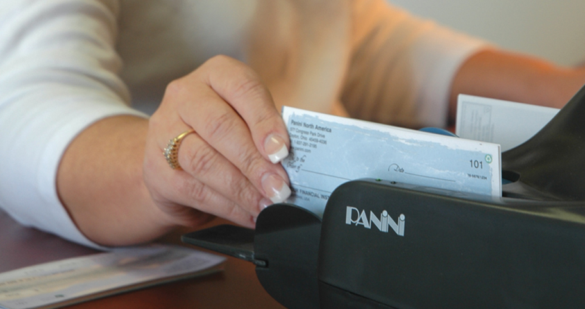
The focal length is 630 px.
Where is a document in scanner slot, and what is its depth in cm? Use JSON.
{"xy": [380, 157], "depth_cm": 41.0}
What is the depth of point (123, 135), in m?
0.598
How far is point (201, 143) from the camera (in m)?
0.499
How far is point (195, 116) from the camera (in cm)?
50.2
